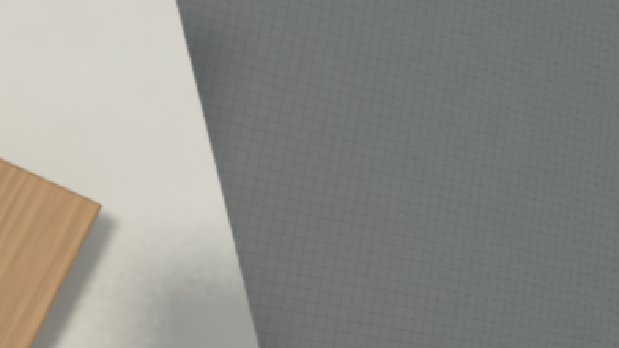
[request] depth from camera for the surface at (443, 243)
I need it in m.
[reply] 1.152 metres.
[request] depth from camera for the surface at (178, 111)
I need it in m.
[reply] 0.276 metres.
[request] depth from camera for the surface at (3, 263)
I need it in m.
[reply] 0.211 metres.
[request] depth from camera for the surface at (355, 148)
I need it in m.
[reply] 1.122 metres.
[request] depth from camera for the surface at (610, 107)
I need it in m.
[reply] 1.294 metres.
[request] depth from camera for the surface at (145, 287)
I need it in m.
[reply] 0.264 metres.
